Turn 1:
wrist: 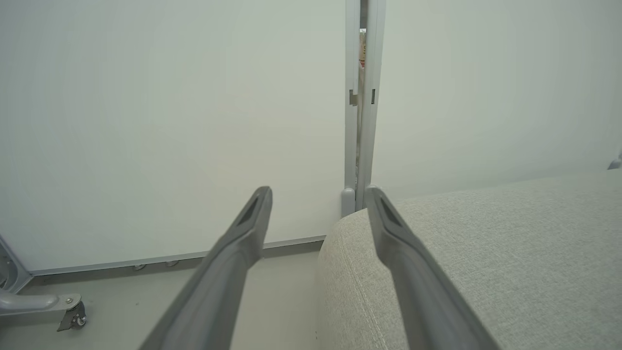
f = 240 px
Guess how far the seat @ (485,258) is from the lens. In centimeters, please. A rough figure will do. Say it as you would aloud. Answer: Twenty-seven centimetres
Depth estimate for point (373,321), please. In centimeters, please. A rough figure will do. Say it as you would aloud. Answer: Twenty-five centimetres
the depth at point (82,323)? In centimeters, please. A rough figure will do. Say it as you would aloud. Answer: Fifty-nine centimetres
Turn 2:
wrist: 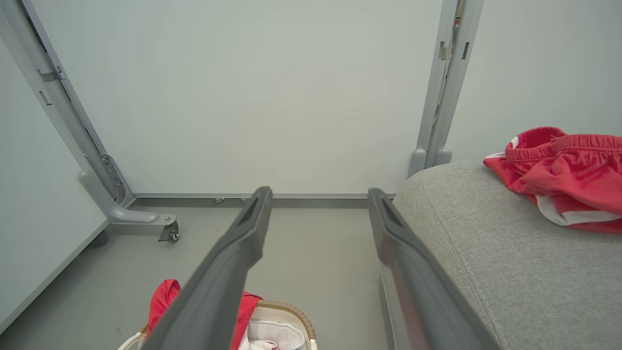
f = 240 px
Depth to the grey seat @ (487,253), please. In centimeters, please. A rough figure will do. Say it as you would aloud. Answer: Twenty-four centimetres
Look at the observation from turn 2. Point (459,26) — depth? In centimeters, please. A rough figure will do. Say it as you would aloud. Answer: Fifty-three centimetres
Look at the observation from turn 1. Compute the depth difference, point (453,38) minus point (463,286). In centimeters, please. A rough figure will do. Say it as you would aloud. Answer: Thirty centimetres
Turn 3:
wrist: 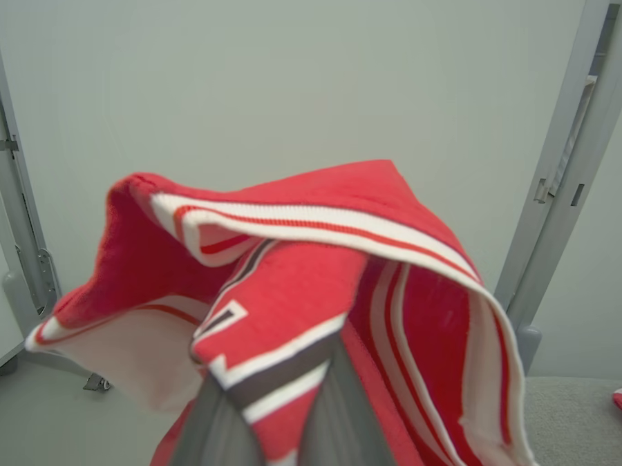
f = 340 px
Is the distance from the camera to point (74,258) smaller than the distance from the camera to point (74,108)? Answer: No
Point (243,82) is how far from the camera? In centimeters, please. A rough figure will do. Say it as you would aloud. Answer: Fifty-six centimetres
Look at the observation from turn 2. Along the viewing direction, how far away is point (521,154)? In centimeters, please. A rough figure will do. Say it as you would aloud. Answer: Thirty centimetres
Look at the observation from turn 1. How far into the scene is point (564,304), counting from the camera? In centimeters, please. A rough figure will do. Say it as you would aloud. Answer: Twenty centimetres
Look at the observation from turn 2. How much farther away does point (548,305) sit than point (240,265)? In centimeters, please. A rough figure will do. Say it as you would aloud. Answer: Eleven centimetres
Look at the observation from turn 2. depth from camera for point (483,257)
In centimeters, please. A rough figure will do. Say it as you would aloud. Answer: Twenty-four centimetres
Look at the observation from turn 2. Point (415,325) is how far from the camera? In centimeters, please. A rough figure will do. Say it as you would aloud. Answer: Six centimetres
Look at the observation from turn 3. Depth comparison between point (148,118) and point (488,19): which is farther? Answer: Point (148,118)
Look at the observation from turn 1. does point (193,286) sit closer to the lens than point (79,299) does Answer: Yes
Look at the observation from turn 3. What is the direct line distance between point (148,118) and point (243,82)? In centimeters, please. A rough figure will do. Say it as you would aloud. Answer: Nineteen centimetres
